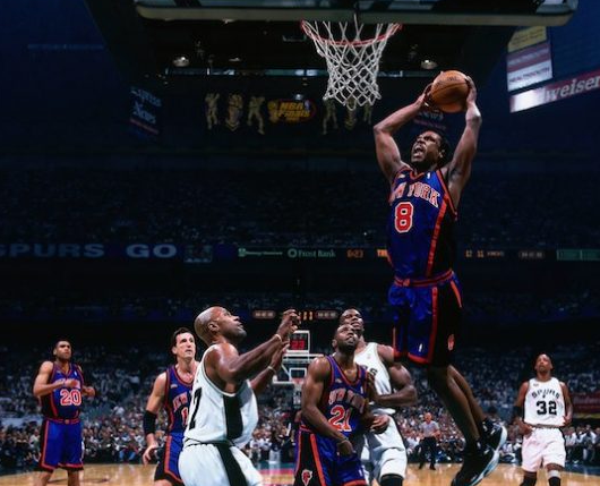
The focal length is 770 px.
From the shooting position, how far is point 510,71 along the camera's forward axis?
91.2ft

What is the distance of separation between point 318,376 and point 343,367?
274 mm

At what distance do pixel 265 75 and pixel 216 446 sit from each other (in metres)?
5.61

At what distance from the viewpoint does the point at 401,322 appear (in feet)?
13.5

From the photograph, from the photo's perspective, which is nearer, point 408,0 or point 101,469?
point 408,0

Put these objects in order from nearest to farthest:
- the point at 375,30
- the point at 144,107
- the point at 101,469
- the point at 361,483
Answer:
1. the point at 361,483
2. the point at 375,30
3. the point at 101,469
4. the point at 144,107

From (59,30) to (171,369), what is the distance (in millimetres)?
29119

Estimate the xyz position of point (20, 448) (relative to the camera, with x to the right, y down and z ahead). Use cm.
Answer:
(-780, 573, 2167)

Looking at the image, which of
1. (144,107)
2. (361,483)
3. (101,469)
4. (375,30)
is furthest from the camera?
(144,107)

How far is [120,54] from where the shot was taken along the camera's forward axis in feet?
37.9

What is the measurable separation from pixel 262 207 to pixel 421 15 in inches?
1093

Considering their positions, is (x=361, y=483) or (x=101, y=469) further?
(x=101, y=469)

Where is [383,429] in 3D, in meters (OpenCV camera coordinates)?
(0.66, 1.49, 6.13)

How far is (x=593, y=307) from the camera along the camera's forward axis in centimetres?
2955

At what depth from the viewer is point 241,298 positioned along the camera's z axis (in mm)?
32634

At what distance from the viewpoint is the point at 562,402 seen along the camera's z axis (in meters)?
9.74

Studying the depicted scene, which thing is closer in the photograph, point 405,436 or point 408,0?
point 408,0

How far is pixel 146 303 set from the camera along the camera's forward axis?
32.1 metres

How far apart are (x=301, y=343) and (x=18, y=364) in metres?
14.0

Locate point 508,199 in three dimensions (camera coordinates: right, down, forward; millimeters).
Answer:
(9403, -1935, 34717)

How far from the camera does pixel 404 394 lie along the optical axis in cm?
640

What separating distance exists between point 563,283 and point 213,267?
1539 cm

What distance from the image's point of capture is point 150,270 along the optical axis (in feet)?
110
